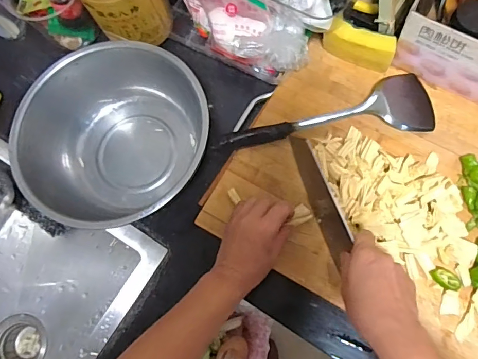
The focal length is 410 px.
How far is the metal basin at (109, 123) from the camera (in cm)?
56.7
